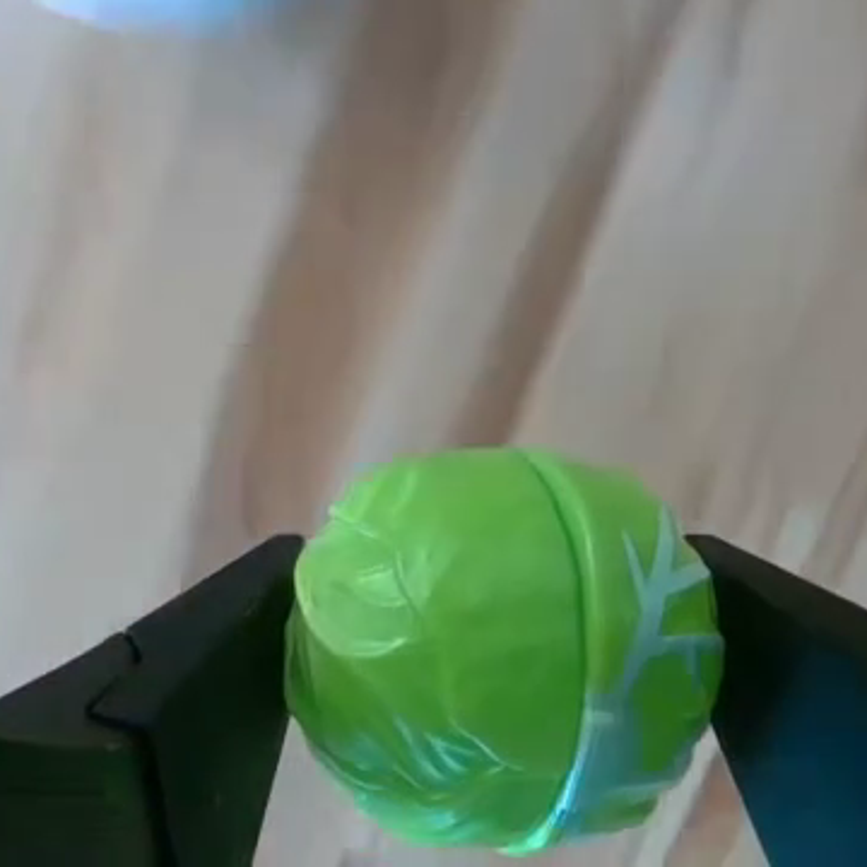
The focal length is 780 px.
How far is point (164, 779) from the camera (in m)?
0.063
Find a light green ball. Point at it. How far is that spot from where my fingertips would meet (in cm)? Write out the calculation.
Where the fingertips would meet: at (509, 577), depth ≈ 11.0 cm
Light green ball: at (509, 651), depth ≈ 7.5 cm
Ahead = object depth - fingertip depth = 7.5 - 11.0 = -3.5 cm
Right of the fingertips ≈ -0.3 cm
Down from the fingertips ≈ 0.1 cm
Distance = √(ahead² + right² + down²) = √((-3.5)² + (-0.3)² + 0.1²) = 3.5 cm
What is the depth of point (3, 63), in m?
0.238
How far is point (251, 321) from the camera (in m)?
0.232
